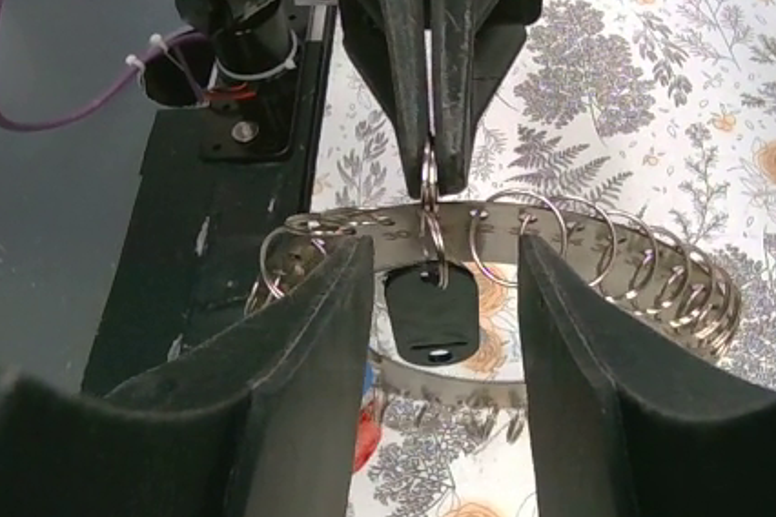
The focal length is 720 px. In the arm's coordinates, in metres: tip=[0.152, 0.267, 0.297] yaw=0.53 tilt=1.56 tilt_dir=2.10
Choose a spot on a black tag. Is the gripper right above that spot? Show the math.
Black tag: pixel (432, 315)
Where the gripper would land: (449, 310)
Error right in the picture ≈ -0.005 m
Error up in the picture ≈ 0.002 m
Picture right, in the arm's axes = (cos(yaw), sin(yaw)) = (cos(0.53), sin(0.53)) = (0.863, 0.506)
Picture up, in the arm's axes = (-sin(yaw), cos(yaw)) = (-0.506, 0.863)
Move = error right × picture right + error up × picture up = -0.005 × (0.863, 0.506) + 0.002 × (-0.506, 0.863) = (-0.005, -0.001) m
Target = tip + move = (0.152, 0.267) + (-0.005, -0.001) = (0.147, 0.266) m
Length of the move = √((-0.005)² + (-0.001)²) = 0.005 m
Lined up (within 0.02 m)? 0.005 < 0.02, so yes
